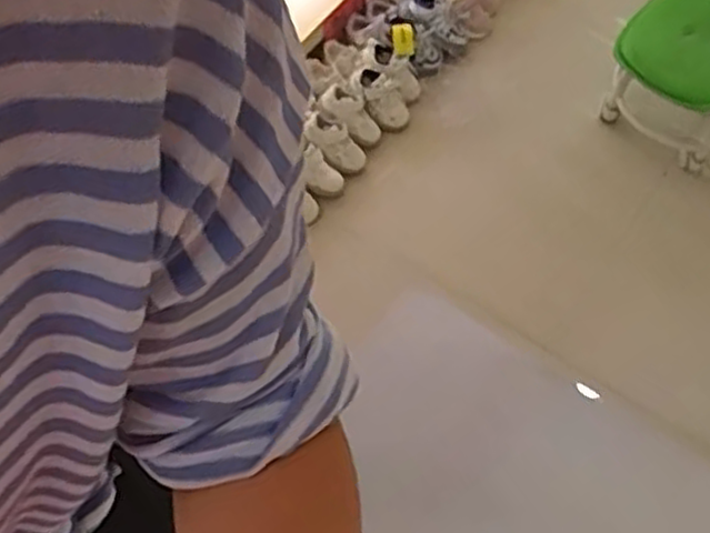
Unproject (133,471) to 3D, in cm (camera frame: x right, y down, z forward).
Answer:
(-12.2, 11.7, 43.5)

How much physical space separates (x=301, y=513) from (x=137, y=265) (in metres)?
0.130

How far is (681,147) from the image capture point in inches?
62.98

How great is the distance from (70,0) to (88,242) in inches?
2.48

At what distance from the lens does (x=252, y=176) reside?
0.253 meters

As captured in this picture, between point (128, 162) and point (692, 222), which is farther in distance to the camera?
point (692, 222)

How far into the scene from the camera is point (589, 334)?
5.393ft

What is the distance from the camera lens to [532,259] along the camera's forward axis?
5.639 ft

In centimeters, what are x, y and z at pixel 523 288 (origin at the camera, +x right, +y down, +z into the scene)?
(37.9, 5.6, 169.7)

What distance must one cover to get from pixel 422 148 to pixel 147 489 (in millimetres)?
1456

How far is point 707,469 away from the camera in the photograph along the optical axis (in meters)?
0.803

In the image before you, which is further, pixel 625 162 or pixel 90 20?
pixel 625 162

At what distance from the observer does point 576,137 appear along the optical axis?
1.814 m

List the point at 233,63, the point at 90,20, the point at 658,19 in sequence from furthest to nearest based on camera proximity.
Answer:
the point at 658,19, the point at 233,63, the point at 90,20

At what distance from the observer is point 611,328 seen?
64.78 inches

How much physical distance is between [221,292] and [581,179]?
63.79 inches

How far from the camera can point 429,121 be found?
1836 mm

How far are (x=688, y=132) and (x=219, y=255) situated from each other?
1.524 metres

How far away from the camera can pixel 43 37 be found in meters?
0.199

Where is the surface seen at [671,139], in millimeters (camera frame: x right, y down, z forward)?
(664, -255, 1616)

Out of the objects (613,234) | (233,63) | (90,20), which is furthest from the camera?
(613,234)

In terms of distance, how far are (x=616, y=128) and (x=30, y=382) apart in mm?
1697

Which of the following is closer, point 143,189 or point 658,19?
point 143,189
